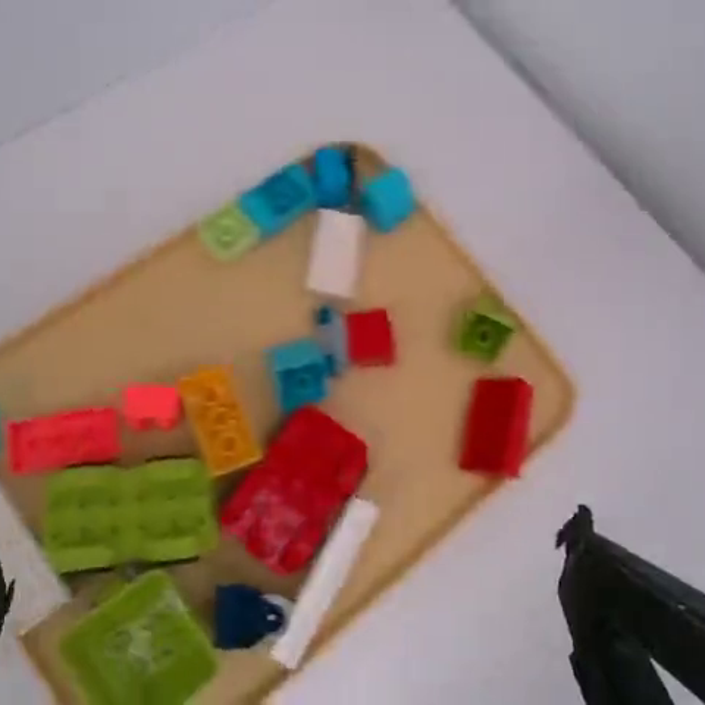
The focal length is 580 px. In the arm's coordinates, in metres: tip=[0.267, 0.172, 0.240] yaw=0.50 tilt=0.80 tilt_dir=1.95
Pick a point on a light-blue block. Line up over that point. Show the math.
Light-blue block: at (284, 197)
Spot straight below the gripper: (227, 562)
Offset right in the picture ~ 0.032 m
Offset up in the picture ~ 0.241 m
Picture right, in the arm's axes = (cos(yaw), sin(yaw)) = (cos(0.50), sin(0.50)) = (0.878, 0.479)
Picture up, in the arm's axes = (-sin(yaw), cos(yaw)) = (-0.479, 0.878)
Move = offset right * picture right + offset up * picture up = 0.032 * (0.878, 0.479) + 0.241 * (-0.479, 0.878) = (-0.087, 0.227) m
New position = tip + move = (0.267, 0.172) + (-0.087, 0.227) = (0.180, 0.399) m
Length of the move = sqrt((-0.087)**2 + 0.227**2) = 0.243 m
Lined up before moving (within 0.02 m)? 0.243 >= 0.02, so no
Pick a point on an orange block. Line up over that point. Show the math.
Orange block: at (225, 434)
Spot straight below the gripper: (227, 562)
Offset right in the picture ~ -0.005 m
Offset up in the picture ~ 0.073 m
Picture right, in the arm's axes = (cos(yaw), sin(yaw)) = (cos(0.50), sin(0.50)) = (0.878, 0.479)
Picture up, in the arm's axes = (-sin(yaw), cos(yaw)) = (-0.479, 0.878)
Move = offset right * picture right + offset up * picture up = -0.005 * (0.878, 0.479) + 0.073 * (-0.479, 0.878) = (-0.039, 0.062) m
New position = tip + move = (0.267, 0.172) + (-0.039, 0.062) = (0.228, 0.234) m
Length of the move = sqrt((-0.039)**2 + 0.062**2) = 0.073 m
Lined up before moving (within 0.02 m)? 0.073 >= 0.02, so no
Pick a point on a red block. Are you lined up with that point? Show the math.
Red block: at (498, 411)
Spot straight below the gripper: (227, 562)
Offset right in the picture ~ 0.172 m
Offset up in the picture ~ 0.091 m
Picture right, in the arm's axes = (cos(yaw), sin(yaw)) = (cos(0.50), sin(0.50)) = (0.878, 0.479)
Picture up, in the arm's axes = (-sin(yaw), cos(yaw)) = (-0.479, 0.878)
Move = offset right * picture right + offset up * picture up = 0.172 * (0.878, 0.479) + 0.091 * (-0.479, 0.878) = (0.107, 0.162) m
New position = tip + move = (0.267, 0.172) + (0.107, 0.162) = (0.374, 0.334) m
Length of the move = sqrt(0.107**2 + 0.162**2) = 0.194 m
Lined up (within 0.02 m)? 0.194 >= 0.02, so no
